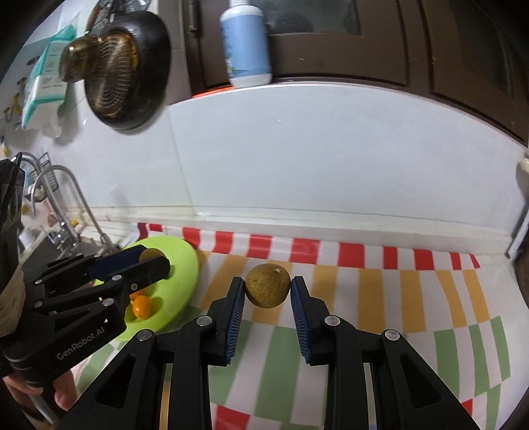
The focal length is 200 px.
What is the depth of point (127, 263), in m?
0.139
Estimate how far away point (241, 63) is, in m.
0.198
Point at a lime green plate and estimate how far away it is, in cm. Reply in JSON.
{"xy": [169, 294], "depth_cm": 26.3}
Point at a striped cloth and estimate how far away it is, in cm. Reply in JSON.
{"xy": [425, 294], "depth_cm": 21.8}
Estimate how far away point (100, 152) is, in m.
0.318
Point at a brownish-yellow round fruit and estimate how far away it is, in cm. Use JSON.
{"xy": [267, 284], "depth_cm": 10.9}
